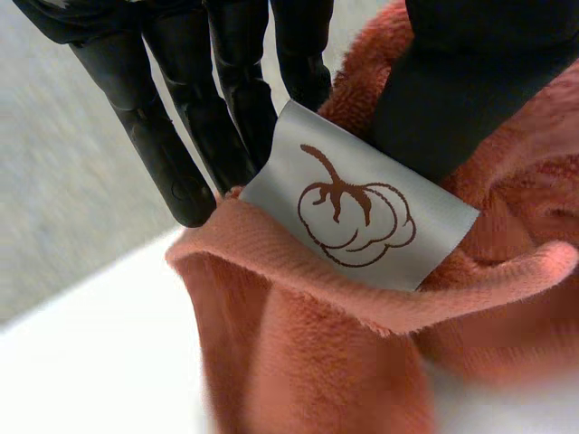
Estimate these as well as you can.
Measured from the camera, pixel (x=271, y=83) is 67.6 centimetres away.
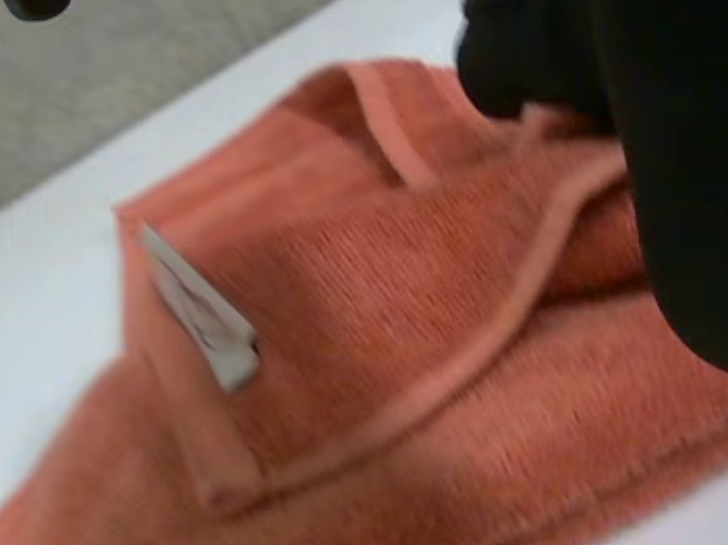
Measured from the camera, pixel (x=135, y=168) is 54.6 centimetres away.
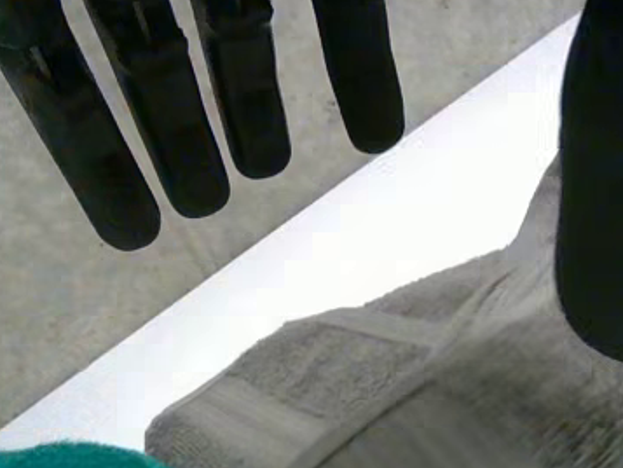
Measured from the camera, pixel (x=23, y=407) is 62.6 centimetres away.
